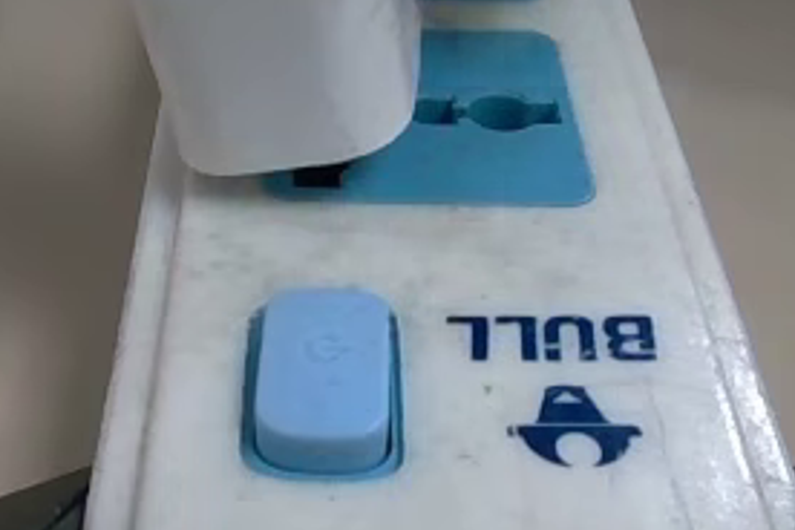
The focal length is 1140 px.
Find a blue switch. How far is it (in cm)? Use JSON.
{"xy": [324, 358], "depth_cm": 9.2}
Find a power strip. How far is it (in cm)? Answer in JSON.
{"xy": [445, 479], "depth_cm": 8.9}
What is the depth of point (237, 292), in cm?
10.3
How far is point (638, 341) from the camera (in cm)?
9.9
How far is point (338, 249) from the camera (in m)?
0.11
